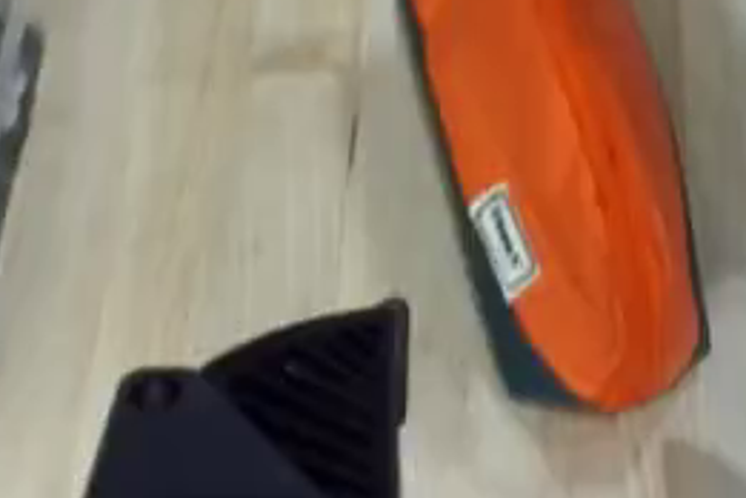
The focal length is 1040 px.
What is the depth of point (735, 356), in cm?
38.8
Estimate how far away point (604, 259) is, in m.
0.307
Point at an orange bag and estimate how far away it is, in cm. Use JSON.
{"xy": [541, 81], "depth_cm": 32.7}
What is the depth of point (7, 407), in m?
0.389
